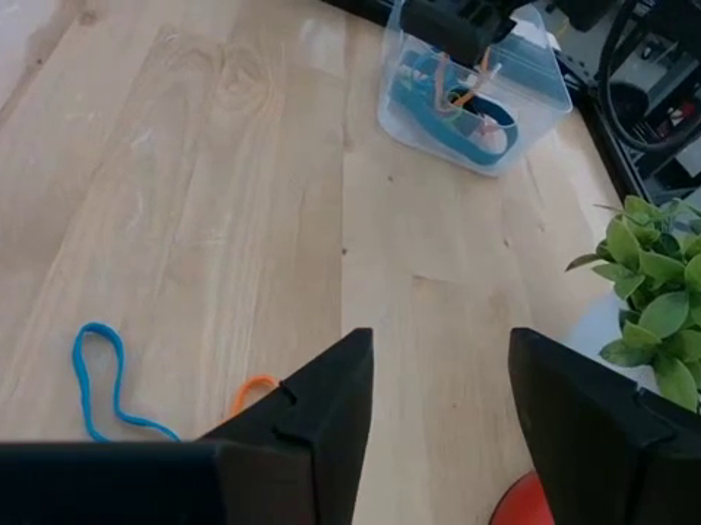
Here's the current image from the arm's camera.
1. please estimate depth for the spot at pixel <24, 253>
22.1cm
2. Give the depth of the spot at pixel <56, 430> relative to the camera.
18.6cm
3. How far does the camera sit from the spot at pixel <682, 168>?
200.5cm
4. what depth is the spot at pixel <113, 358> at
20.8cm
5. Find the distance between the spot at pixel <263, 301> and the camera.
24.7cm
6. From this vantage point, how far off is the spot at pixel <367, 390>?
9.3cm
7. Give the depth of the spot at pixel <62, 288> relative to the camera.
21.7cm
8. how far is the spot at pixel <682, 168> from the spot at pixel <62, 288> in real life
246.0cm
